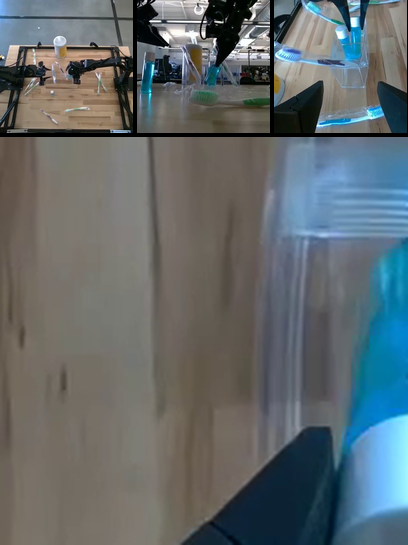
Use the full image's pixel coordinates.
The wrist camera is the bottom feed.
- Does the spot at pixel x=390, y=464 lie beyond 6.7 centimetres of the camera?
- yes
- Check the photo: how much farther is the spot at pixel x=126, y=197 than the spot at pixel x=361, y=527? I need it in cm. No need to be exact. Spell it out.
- eleven centimetres
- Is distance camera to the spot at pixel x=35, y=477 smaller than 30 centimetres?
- yes
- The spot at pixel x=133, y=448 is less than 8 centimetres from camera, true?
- no
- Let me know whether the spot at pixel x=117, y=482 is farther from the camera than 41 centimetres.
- no
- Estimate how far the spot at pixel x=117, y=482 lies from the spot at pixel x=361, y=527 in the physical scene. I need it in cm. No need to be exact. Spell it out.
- eleven centimetres
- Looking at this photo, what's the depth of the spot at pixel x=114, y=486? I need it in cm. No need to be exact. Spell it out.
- eighteen centimetres
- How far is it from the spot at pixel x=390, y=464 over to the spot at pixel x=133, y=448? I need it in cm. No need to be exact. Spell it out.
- eleven centimetres
